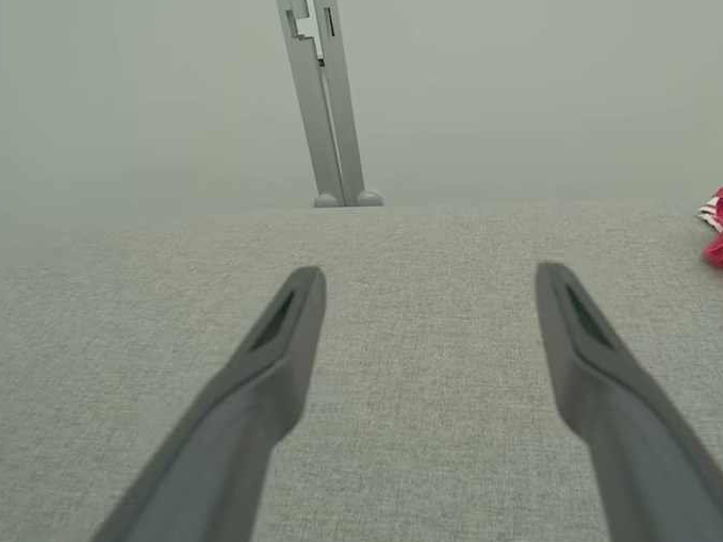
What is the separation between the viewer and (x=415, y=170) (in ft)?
2.502

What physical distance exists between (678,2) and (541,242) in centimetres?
44.6

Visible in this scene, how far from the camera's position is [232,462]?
7.2 cm

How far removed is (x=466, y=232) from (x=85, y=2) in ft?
2.131

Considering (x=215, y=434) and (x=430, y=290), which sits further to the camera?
(x=430, y=290)

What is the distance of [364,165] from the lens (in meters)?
0.774

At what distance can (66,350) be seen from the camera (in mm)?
331

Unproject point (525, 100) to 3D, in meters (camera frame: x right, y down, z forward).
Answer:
(0.219, -0.228, 0.674)

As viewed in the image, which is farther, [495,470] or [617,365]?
[495,470]

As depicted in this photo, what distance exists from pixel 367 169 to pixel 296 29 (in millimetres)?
215

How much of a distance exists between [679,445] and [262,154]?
77.9 centimetres

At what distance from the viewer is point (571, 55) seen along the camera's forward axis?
0.632m

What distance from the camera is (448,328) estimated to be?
294 millimetres

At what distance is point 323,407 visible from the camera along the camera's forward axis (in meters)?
0.260

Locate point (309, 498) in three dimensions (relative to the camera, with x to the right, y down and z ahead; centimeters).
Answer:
(-2.1, 9.3, 22.3)

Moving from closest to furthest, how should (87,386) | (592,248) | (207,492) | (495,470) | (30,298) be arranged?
(207,492), (495,470), (87,386), (592,248), (30,298)

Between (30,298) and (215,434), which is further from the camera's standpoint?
(30,298)

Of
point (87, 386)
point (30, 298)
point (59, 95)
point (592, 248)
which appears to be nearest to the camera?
point (87, 386)

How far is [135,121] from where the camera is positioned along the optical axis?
2.618 ft

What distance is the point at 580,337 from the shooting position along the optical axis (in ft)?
0.278

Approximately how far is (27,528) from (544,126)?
26.42 inches

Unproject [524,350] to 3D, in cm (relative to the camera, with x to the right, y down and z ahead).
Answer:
(8.5, 4.2, 27.1)

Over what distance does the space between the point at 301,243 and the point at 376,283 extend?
0.294ft
